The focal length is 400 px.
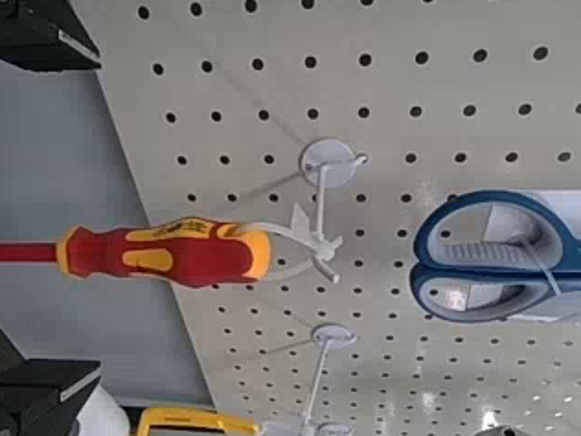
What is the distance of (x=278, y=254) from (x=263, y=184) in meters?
0.06

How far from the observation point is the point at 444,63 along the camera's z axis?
0.21m

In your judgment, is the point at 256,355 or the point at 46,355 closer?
the point at 256,355

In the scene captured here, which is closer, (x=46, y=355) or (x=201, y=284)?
(x=201, y=284)

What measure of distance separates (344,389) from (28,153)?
0.35 m

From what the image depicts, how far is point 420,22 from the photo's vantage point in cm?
19.6

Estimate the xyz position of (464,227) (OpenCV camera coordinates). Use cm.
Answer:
(11.6, 0.6, 26.6)

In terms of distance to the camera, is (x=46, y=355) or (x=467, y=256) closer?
(x=467, y=256)

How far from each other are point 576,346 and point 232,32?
35.5 cm

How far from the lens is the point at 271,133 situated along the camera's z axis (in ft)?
0.79

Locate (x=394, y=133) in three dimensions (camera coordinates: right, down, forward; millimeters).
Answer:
(60, -49, 232)

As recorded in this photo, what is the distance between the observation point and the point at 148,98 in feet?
0.78

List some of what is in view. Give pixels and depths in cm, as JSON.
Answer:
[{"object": "screwdriver", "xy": [159, 251], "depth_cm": 17.6}]

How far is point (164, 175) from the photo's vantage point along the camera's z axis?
26.9 centimetres

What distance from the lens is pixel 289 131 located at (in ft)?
0.78

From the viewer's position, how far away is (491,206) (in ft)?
0.54

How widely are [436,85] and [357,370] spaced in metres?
0.27

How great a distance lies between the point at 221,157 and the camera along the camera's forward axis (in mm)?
255
